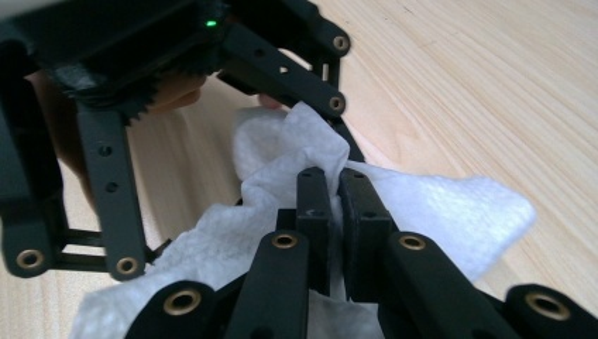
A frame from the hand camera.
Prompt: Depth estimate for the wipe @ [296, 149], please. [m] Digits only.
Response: 0.095

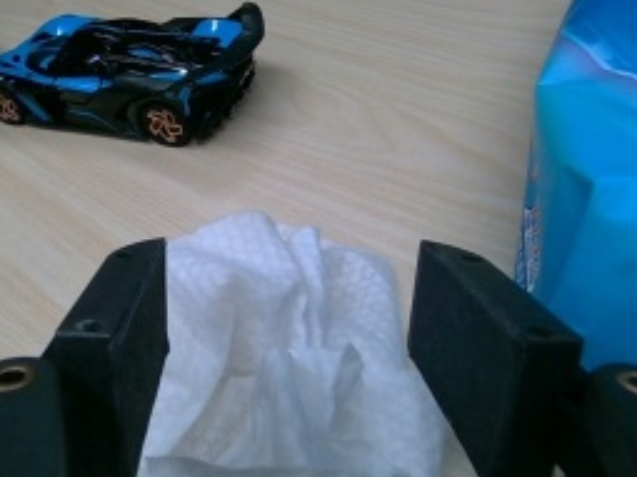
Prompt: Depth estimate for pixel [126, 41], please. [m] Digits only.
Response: 0.235

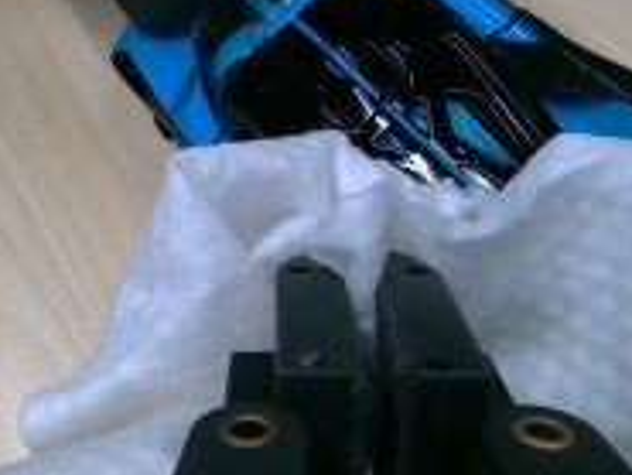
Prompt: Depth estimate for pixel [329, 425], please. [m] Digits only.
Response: 0.072

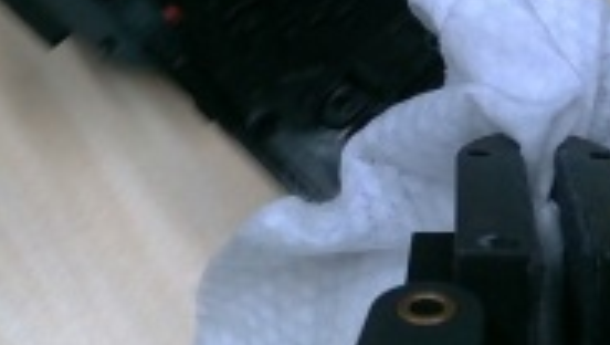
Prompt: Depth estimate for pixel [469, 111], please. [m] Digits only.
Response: 0.104

